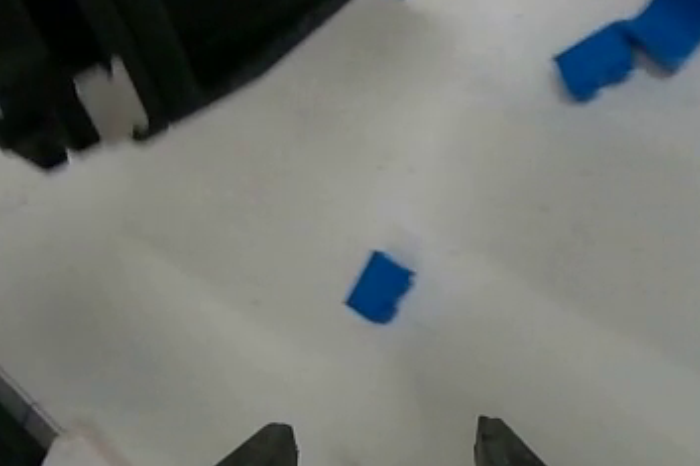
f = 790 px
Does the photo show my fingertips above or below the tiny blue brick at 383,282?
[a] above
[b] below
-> [b] below
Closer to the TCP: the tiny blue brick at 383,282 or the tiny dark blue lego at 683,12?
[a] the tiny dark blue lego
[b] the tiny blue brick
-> [b] the tiny blue brick
